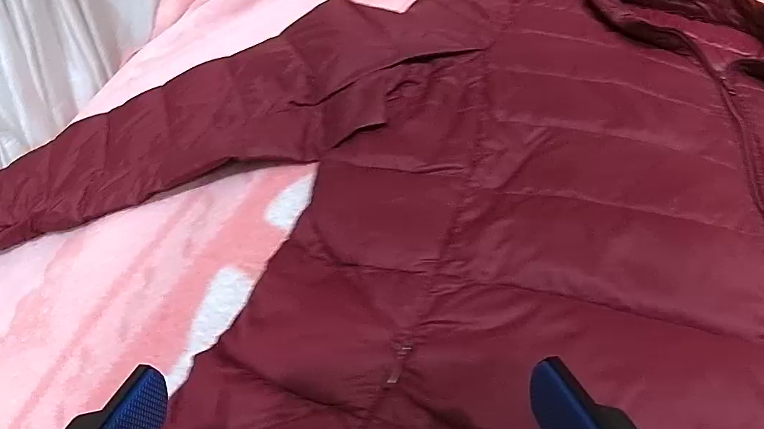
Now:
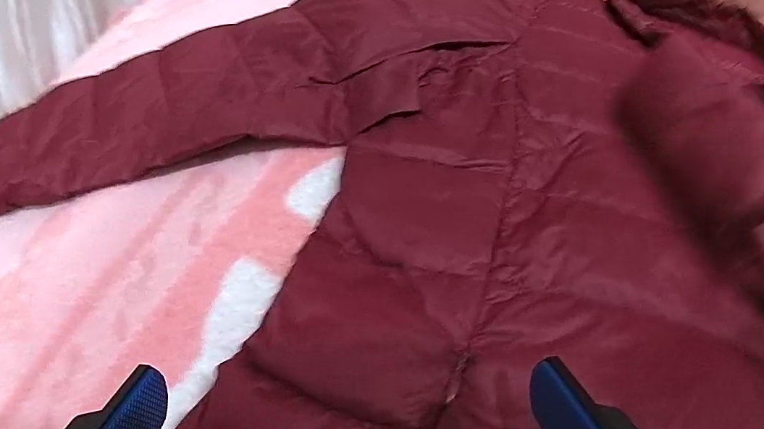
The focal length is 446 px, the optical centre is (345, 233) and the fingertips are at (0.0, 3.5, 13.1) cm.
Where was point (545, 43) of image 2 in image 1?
[517, 46]
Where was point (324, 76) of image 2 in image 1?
[304, 99]
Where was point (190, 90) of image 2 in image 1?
[189, 120]
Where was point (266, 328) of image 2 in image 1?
[237, 323]
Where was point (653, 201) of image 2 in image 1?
[615, 190]
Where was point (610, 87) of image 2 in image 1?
[581, 82]
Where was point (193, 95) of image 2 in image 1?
[192, 125]
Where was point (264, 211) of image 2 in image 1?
[247, 225]
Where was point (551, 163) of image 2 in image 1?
[511, 162]
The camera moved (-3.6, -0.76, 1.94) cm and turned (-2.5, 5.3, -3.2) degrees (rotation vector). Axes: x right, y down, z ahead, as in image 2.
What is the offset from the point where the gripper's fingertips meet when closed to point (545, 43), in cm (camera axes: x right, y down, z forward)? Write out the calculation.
Match in image 1: (517, 46)
Lens distortion: too large to triangulate
Estimated depth ≈ 27.7 cm
Right of the camera ≈ 14.4 cm
Down from the camera ≈ -13.7 cm
From the fingertips = (right, down, depth) − fingertips = (14.4, -13.7, 27.7) − (0.0, 3.5, 13.1) = (14.4, -17.2, 14.6) cm
Would closing now pinch that exact spot? no
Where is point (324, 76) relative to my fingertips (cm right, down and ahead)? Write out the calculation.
Match in image 1: (304, 99)
Lens distortion: small
Without the rotation = (304, 99) rotated by (2.5, -5.3, 3.2) degrees = (269, 72)
Shift in x = 269 − 324 = -55 px
Pixels from centre = 269 − 345 = -76 px
Depth = (focal length × move right − pixels from centre × move ahead) / shift = (446 × (-3.6) − (-76) × 1.94) / (-55) = (-1605.6 − (-147.44)) / (-55) = -1458.16 / (-55) = 26.5 cm
Right of the camera ≈ -1.3 cm
Down from the camera ≈ -9.8 cm
From the fingertips = (right, down, depth) − fingertips = (-1.3, -9.8, 26.5) − (0.0, 3.5, 13.1) = (-1.3, -13.3, 13.4) cm
Would closing now pinch that exact spot? no
